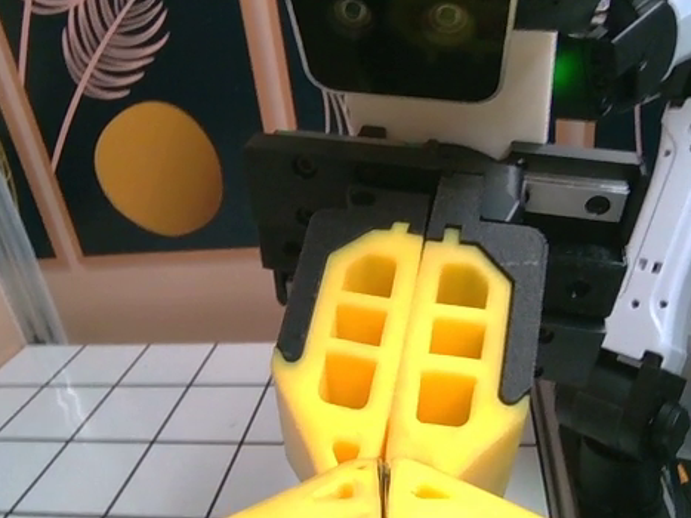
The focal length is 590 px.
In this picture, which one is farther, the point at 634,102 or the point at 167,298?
the point at 167,298

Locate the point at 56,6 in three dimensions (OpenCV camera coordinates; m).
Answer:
(-0.344, -0.301, 0.718)

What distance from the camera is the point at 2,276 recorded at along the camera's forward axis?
86.1cm

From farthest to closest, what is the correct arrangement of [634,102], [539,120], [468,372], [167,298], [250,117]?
1. [167,298]
2. [250,117]
3. [634,102]
4. [539,120]
5. [468,372]

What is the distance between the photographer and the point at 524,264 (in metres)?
0.122

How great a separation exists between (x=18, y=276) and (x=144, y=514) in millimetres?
493

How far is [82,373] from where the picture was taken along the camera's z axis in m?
0.774

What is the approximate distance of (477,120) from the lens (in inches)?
5.77

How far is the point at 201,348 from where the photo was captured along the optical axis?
0.795 metres

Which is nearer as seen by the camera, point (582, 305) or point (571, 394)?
point (582, 305)

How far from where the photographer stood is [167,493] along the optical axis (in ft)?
1.821

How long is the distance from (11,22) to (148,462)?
55.5cm

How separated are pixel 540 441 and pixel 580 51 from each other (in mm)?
423

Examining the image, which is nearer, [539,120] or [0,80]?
[539,120]

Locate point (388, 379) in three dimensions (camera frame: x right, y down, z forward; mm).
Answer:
(8, 23, 111)

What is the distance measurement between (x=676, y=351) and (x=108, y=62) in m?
0.695

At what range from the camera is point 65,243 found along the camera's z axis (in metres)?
0.860

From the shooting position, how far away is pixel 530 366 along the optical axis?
0.110m

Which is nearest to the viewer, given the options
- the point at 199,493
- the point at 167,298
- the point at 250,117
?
the point at 199,493

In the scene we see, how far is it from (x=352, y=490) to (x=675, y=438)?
0.400 metres

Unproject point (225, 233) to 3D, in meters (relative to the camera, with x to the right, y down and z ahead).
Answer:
(-0.163, -0.035, 0.808)

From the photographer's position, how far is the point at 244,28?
27.20 inches

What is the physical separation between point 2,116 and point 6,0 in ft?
0.478
